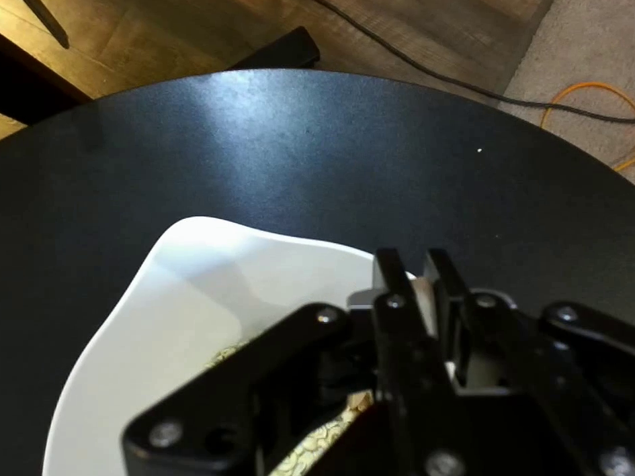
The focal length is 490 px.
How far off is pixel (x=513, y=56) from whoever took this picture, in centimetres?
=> Close to 138.0 centimetres.
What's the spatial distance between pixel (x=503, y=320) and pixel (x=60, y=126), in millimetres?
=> I'd say 481 millimetres.
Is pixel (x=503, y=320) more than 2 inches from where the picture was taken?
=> yes
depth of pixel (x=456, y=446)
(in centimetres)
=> Close to 7.2 centimetres.
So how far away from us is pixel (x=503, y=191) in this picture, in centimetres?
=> Roughly 46.3 centimetres.
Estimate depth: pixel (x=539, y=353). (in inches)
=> It's 3.8 inches away.
